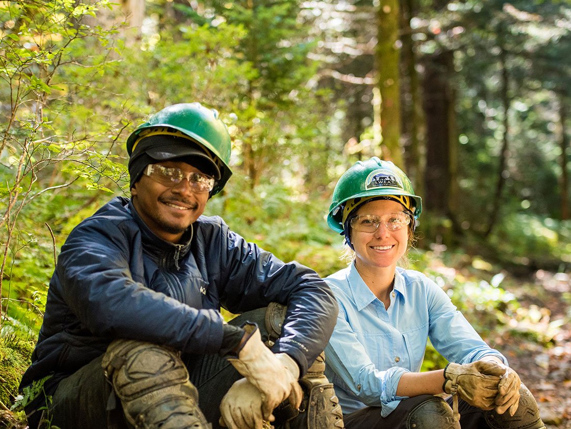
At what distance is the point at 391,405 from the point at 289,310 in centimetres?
70

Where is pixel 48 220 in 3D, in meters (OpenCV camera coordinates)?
(-2.13, 0.06, 5.40)

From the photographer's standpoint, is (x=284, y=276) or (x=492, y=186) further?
(x=492, y=186)

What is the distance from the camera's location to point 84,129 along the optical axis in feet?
17.8

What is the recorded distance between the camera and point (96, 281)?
2329 millimetres

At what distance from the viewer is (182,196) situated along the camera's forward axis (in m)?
2.76

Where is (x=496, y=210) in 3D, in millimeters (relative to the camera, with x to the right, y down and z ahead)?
(6601, -129, 18855)

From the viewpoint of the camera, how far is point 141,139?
2.85 metres

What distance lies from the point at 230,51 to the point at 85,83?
361 cm

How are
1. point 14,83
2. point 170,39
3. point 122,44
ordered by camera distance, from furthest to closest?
point 170,39 > point 14,83 > point 122,44

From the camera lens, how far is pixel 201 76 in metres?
7.53

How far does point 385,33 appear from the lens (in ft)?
35.3

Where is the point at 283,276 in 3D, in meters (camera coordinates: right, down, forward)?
(-0.01, 0.31, 2.99)

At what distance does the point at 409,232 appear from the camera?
354 centimetres

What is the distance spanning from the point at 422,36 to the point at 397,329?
12.7m

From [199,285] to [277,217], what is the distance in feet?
18.7

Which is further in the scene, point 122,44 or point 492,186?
point 492,186

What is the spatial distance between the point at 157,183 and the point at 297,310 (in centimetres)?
87

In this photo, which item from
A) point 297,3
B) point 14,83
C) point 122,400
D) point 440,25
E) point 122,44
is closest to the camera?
point 122,400

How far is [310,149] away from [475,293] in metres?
3.44

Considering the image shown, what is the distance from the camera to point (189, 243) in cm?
286

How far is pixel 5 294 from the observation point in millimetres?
4250
